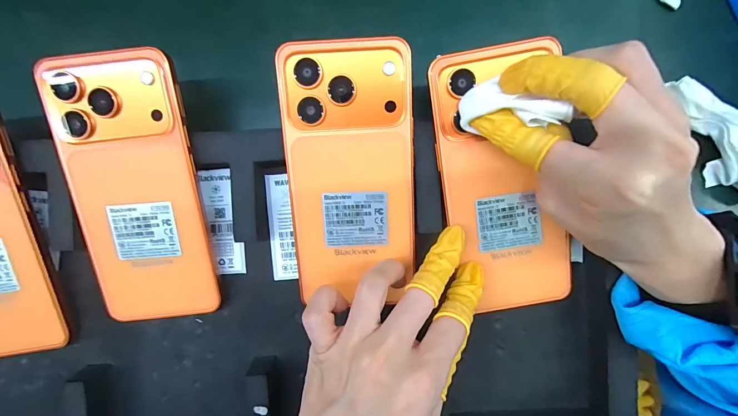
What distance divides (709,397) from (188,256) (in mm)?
356

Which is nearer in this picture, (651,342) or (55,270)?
(651,342)

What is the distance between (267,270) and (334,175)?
84 millimetres

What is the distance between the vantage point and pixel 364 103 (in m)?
0.20

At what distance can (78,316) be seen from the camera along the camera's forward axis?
0.759 feet

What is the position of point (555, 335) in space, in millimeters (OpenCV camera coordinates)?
(131, 90, 240)

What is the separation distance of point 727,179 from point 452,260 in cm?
20.8

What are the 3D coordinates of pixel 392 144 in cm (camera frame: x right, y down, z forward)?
(1.4, -3.8, 20.5)

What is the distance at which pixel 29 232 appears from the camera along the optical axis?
21.3 cm

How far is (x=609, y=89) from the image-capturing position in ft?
0.45

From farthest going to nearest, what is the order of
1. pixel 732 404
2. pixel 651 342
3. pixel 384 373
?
1. pixel 732 404
2. pixel 651 342
3. pixel 384 373

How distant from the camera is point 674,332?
19.0cm

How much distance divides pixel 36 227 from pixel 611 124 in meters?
0.32

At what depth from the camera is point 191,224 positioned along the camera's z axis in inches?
8.45

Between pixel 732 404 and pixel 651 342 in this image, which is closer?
pixel 651 342

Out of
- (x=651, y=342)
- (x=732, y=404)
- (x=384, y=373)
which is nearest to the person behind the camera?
(x=384, y=373)

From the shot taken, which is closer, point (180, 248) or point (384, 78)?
point (384, 78)

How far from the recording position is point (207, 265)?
22.0cm

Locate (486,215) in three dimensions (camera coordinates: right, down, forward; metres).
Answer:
(0.074, 0.005, 0.215)

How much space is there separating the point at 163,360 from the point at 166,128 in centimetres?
16.3

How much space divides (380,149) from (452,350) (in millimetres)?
117

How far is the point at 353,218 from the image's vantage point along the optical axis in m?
0.21

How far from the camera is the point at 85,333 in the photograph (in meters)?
0.23
